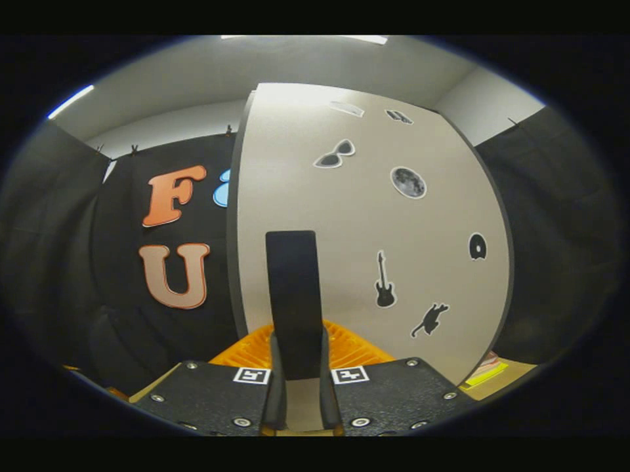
[request] I'd like the distance from the camera to the point at x=211, y=233. Answer in cm. Leave out the unit.
[reply] 70.6
[request] What's the depth to the black vertical handle at x=291, y=301 (cm)? Leave out the unit.
[reply] 12.4
[request] The point at x=310, y=328 is it farther from camera than the point at x=444, y=155? Write 1 for yes and 0 for no.
[reply] 0
[request] Camera distance of the point at x=357, y=200 (cm)? Leave out the unit.
[reply] 19.6
[request] is the point at x=344, y=227 behind the point at x=131, y=244 depth-wise
Write 1 for yes and 0 for no.
[reply] 0
